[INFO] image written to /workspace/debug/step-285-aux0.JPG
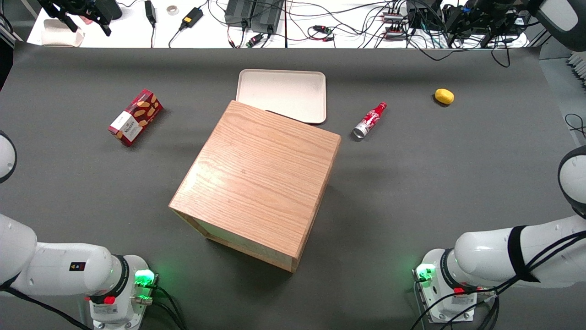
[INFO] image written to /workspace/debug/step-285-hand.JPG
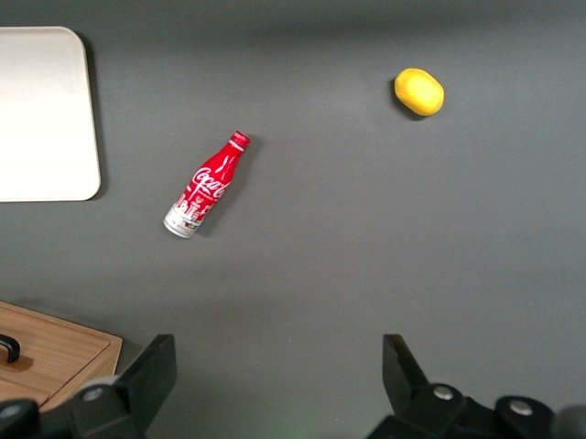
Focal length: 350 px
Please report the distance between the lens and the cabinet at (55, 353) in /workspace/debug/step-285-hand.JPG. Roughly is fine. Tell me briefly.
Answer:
55 centimetres, roughly.
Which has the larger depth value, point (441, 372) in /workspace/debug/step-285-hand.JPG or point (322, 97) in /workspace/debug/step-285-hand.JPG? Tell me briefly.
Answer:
Point (441, 372) in /workspace/debug/step-285-hand.JPG, by depth.
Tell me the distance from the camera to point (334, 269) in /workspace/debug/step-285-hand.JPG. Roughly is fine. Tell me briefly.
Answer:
Somewhere near 61 centimetres.
